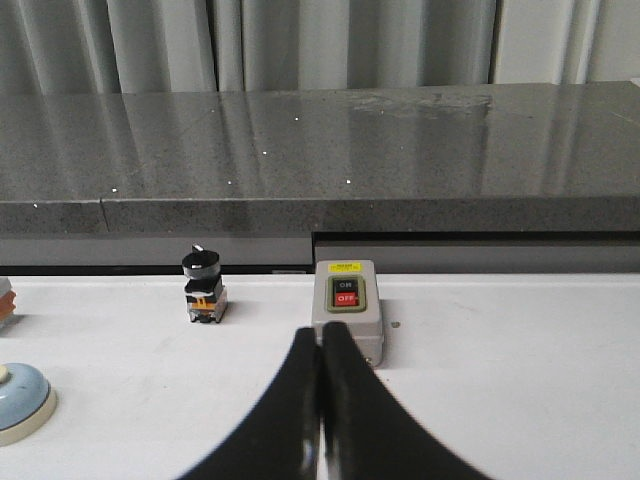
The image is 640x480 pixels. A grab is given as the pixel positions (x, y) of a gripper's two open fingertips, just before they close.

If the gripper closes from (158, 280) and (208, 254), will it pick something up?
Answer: No

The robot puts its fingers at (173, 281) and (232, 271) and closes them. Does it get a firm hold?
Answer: Yes

